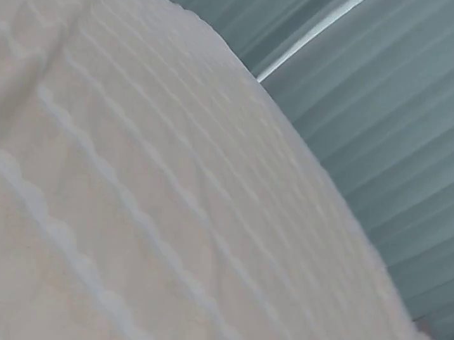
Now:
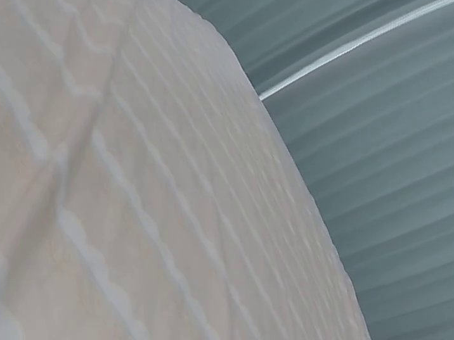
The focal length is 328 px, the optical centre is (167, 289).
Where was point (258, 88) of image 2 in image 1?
[253, 69]
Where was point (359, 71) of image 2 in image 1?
[354, 37]
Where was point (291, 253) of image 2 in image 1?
[298, 216]
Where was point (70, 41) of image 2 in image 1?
[19, 18]
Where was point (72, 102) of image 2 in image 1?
[16, 63]
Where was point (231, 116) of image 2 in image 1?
[217, 87]
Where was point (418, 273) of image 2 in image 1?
[448, 239]
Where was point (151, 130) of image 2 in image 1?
[112, 89]
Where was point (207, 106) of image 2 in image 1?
[186, 76]
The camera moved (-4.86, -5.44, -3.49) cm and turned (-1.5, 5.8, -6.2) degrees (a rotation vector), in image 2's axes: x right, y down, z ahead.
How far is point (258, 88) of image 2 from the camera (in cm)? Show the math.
In image 1: (253, 69)
Lens distortion: too large to triangulate
Estimated depth ≈ 133.3 cm
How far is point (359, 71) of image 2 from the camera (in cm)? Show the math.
In image 1: (354, 37)
Lens distortion: too large to triangulate
Estimated depth ≈ 111.8 cm
